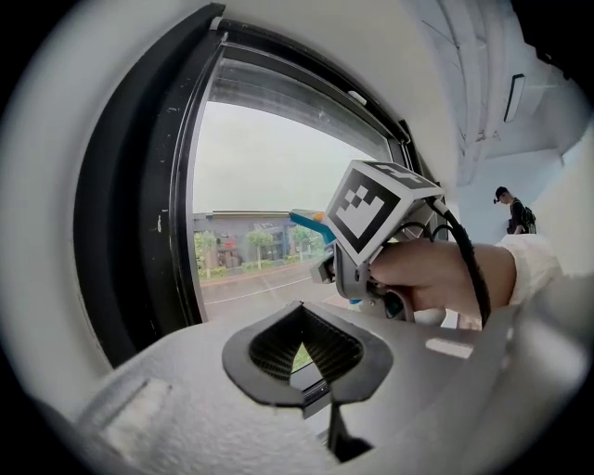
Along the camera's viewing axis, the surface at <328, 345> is 7.3cm out.
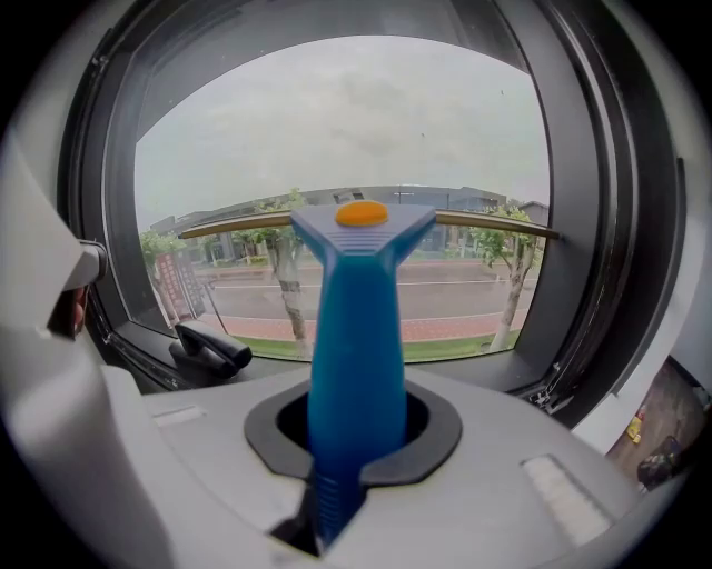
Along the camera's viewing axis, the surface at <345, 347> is 6.0cm out.
